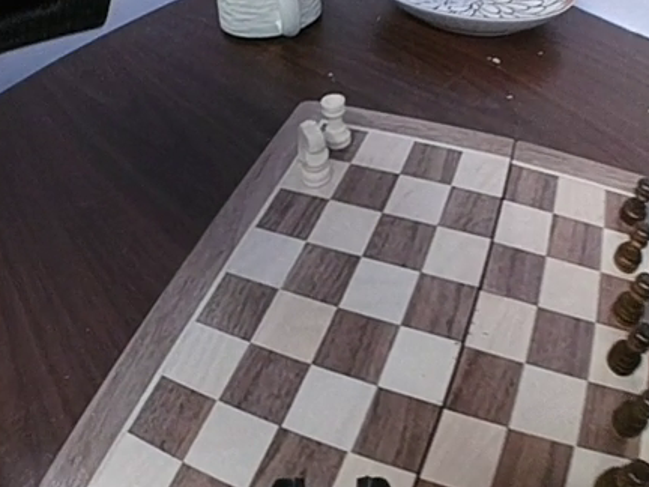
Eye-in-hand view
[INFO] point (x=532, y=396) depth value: 0.194 meters
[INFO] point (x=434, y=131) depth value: 0.303 meters
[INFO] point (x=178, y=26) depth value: 0.490 meters
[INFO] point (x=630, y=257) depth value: 0.221 meters
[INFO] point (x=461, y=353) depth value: 0.209 meters
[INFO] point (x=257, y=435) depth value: 0.195 meters
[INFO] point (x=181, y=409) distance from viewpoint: 0.204 meters
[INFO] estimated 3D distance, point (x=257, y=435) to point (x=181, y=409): 0.036 meters
